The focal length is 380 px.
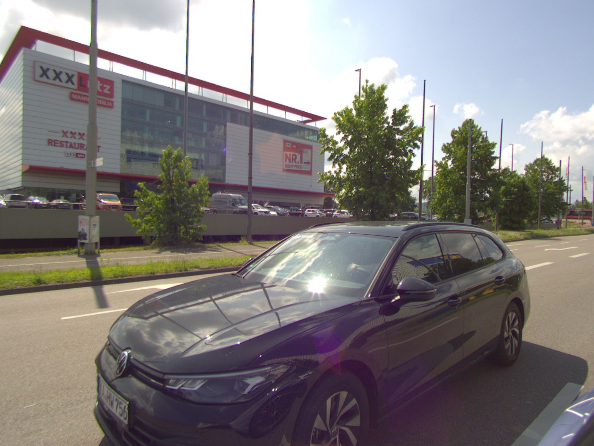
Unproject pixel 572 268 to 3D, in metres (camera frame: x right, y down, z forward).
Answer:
(8.17, 1.29, 12.03)

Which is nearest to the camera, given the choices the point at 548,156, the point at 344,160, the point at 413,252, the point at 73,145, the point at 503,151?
the point at 413,252

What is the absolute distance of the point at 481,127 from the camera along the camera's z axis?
120 feet

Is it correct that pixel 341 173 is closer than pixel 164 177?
No

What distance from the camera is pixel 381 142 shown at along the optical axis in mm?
25054

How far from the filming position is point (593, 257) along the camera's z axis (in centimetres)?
1525

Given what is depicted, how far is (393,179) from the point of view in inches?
984

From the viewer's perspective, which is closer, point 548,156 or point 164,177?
point 164,177

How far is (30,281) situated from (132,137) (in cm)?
7035

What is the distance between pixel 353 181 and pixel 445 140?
53.7 feet

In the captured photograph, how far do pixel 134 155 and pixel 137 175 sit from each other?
24.1 feet

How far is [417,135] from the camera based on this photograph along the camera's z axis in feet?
86.8

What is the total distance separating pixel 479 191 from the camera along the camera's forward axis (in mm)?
38621

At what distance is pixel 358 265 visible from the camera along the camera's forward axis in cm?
422

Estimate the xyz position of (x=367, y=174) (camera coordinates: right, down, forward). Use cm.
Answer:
(503, -335, 2789)

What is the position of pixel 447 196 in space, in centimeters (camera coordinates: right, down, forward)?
(1438, -240, 3781)

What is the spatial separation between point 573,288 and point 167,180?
1423 centimetres

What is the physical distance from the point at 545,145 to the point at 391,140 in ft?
125

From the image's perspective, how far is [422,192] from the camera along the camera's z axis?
97.1ft

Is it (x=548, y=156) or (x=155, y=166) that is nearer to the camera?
(x=155, y=166)

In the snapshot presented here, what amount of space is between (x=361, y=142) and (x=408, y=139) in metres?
3.12

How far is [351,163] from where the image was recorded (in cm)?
2630

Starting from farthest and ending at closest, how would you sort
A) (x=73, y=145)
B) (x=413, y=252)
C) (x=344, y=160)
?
(x=73, y=145) → (x=344, y=160) → (x=413, y=252)
